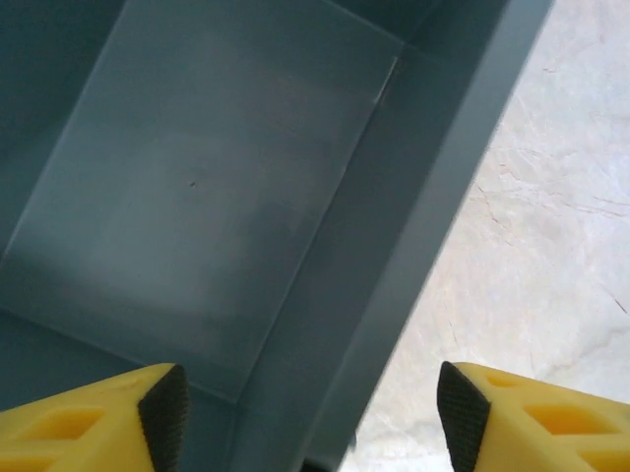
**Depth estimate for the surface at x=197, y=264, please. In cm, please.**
19.0

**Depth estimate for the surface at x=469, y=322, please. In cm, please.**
20.5

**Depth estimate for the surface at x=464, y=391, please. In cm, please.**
7.9

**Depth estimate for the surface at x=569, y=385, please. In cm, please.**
21.4

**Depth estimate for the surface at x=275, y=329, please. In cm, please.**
18.7

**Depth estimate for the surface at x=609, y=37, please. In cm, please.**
21.0

